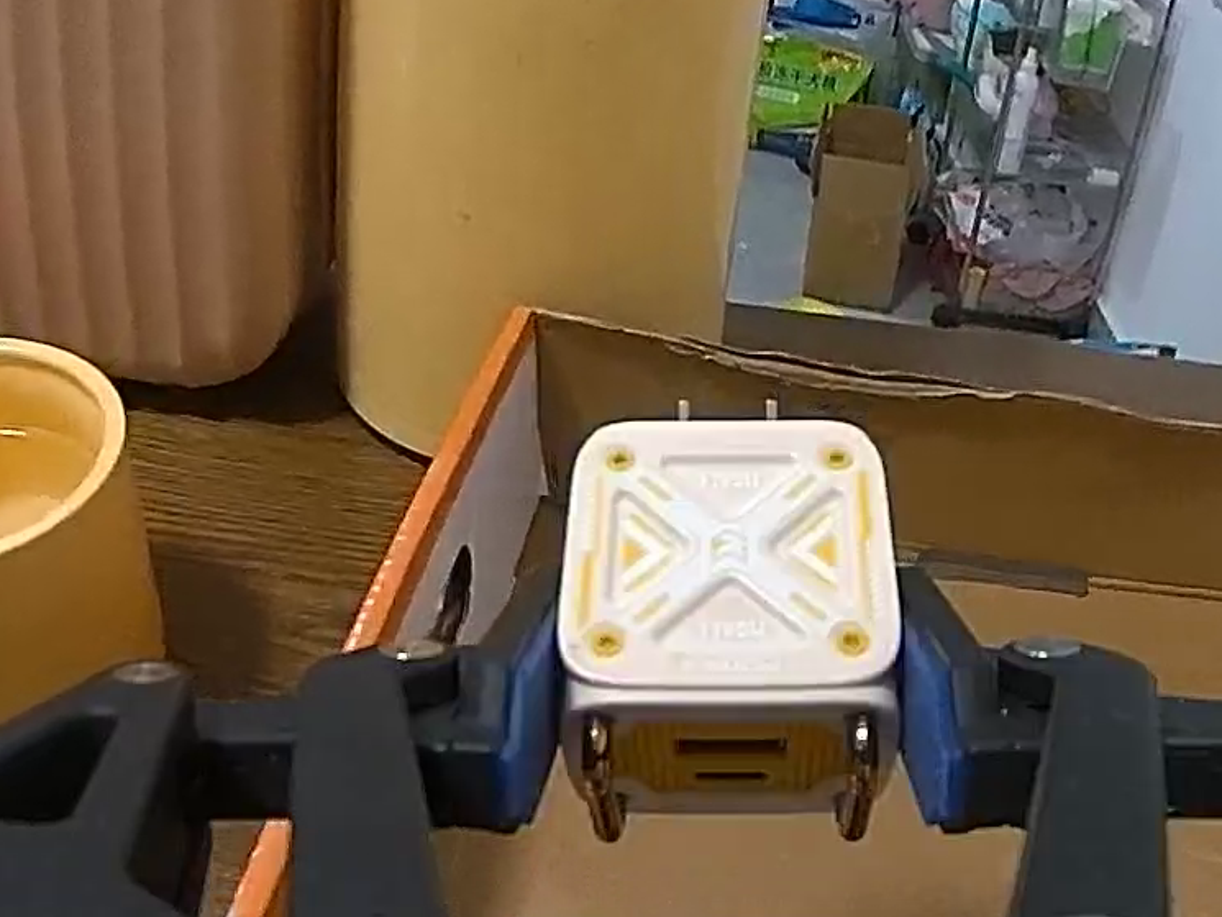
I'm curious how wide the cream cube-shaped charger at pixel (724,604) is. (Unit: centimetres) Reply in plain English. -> The span of the cream cube-shaped charger at pixel (724,604) from edge to edge is 3.7 centimetres.
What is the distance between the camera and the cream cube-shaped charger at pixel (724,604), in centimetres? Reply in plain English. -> The camera sees the cream cube-shaped charger at pixel (724,604) at a depth of 13.2 centimetres.
